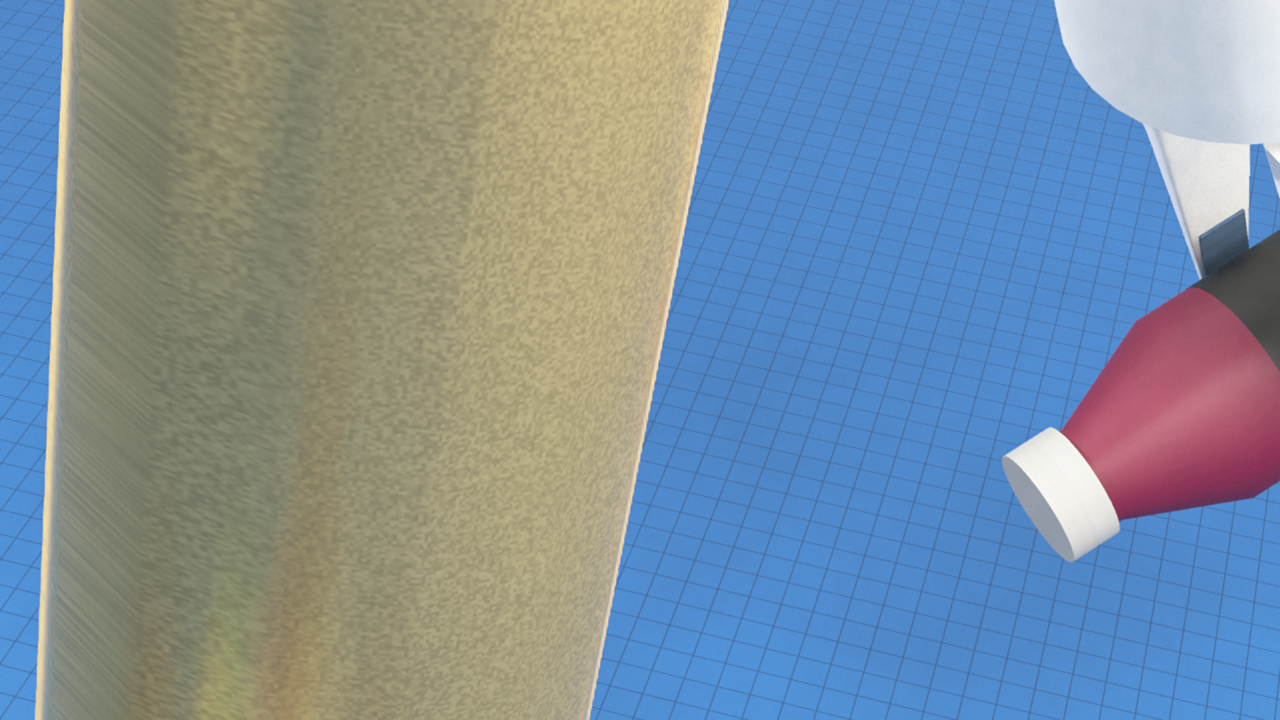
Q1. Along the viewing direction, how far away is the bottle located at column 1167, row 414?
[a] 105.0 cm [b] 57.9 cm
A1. [b] 57.9 cm

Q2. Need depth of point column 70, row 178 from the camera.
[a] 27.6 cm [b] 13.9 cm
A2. [a] 27.6 cm

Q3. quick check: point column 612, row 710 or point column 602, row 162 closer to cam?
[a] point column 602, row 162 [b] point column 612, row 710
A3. [a] point column 602, row 162

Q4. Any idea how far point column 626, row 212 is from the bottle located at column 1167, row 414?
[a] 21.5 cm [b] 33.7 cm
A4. [b] 33.7 cm

